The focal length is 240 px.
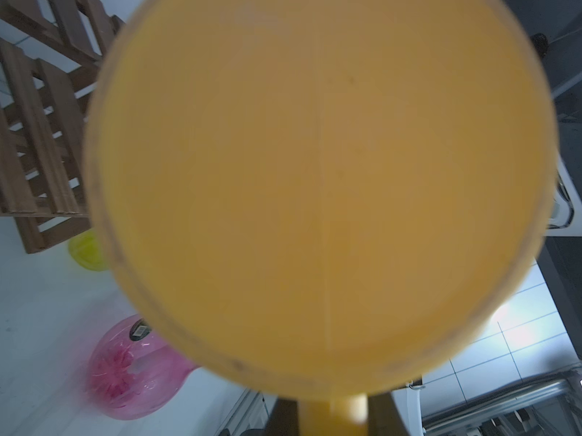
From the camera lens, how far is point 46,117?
346 mm

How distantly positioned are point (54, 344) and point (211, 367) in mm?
488

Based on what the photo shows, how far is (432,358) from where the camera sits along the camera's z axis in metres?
0.056

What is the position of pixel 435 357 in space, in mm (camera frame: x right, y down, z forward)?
(36, 32, 56)

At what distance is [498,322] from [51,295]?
1.016 meters

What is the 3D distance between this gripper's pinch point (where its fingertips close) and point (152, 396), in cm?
43.3

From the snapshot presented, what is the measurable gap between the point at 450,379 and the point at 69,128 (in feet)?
3.282

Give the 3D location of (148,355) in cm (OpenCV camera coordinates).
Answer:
(-20.9, 19.3, 39.8)

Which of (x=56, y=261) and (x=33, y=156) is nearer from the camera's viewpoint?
(x=33, y=156)

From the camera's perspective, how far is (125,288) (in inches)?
2.66

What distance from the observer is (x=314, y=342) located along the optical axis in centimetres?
6.1

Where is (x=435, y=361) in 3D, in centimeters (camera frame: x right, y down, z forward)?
(3.6, 3.3, 5.6)

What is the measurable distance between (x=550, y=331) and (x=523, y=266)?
2.927 ft

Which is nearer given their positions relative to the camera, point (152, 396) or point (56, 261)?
point (152, 396)

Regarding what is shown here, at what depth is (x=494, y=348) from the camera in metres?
0.646

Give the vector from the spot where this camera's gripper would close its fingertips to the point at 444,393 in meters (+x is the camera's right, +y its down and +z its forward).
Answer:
(0.448, 0.445, 0.583)

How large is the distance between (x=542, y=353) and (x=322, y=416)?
36.76 inches

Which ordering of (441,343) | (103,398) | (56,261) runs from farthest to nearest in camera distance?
(56,261)
(103,398)
(441,343)

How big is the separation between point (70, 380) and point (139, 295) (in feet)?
1.582

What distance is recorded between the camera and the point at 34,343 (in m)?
0.386

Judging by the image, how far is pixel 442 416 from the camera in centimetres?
66.5

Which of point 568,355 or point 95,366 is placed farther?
point 568,355

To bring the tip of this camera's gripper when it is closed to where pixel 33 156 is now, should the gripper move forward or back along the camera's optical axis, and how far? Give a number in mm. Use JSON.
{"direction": "forward", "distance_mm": 229}

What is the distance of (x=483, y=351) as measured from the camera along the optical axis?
0.654m

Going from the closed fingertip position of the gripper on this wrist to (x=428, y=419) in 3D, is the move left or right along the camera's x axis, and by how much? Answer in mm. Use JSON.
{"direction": "right", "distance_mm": 399}

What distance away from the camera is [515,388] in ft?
1.939

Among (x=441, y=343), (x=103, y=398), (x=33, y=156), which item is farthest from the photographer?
(x=103, y=398)
